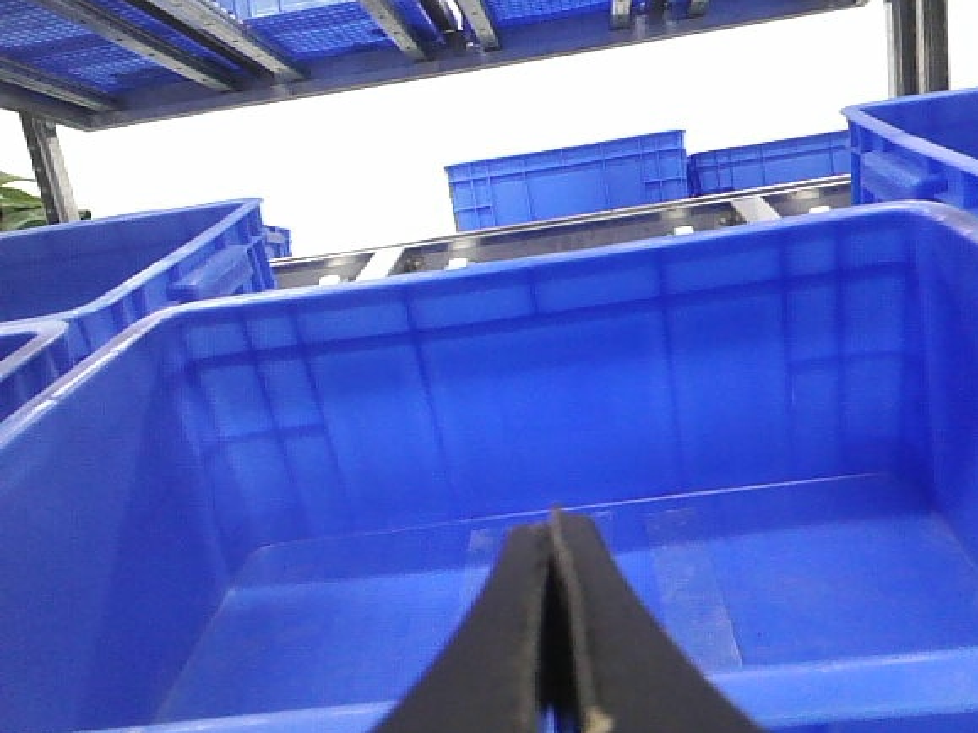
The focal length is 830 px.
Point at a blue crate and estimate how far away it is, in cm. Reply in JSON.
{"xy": [635, 171], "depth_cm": 140.8}
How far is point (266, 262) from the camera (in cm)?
75.2
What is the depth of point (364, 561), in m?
0.484
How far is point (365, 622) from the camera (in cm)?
43.6
